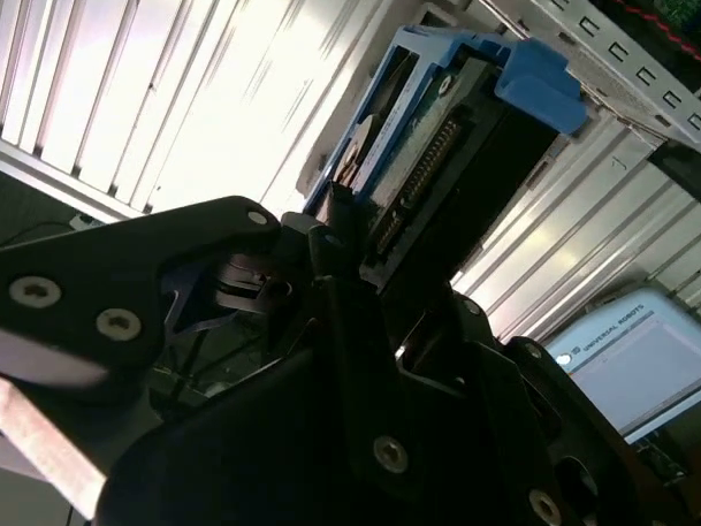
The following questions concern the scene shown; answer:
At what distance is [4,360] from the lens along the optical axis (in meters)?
0.06

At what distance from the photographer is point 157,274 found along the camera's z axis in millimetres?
81

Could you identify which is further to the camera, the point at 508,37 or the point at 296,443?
the point at 508,37

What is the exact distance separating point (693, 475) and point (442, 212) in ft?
7.98

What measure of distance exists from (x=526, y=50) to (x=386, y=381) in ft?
0.26

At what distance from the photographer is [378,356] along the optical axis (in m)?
0.08

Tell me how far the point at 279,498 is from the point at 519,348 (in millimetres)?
80

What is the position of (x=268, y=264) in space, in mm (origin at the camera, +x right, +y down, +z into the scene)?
(-19, 0, 108)

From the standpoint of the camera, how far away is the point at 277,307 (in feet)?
0.37

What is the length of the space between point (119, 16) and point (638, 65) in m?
0.41

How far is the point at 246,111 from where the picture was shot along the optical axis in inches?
17.28

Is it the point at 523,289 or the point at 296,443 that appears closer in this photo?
the point at 296,443

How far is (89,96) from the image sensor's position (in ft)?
1.43

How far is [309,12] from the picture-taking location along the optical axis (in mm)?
391

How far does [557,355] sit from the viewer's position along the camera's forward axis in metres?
0.54

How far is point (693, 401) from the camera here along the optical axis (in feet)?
1.97

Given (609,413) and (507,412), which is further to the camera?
(609,413)

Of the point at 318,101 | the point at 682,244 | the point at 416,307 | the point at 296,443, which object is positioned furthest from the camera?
the point at 682,244

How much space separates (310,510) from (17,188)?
67.73 inches

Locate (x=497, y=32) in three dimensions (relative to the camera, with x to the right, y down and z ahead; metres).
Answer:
(0.128, -0.200, 0.393)

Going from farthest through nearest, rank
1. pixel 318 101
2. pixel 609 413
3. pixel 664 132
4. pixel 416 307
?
pixel 609 413 → pixel 318 101 → pixel 664 132 → pixel 416 307

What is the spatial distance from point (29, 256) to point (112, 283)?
0.01 metres

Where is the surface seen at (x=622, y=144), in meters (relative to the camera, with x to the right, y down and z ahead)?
(0.265, -0.116, 0.443)
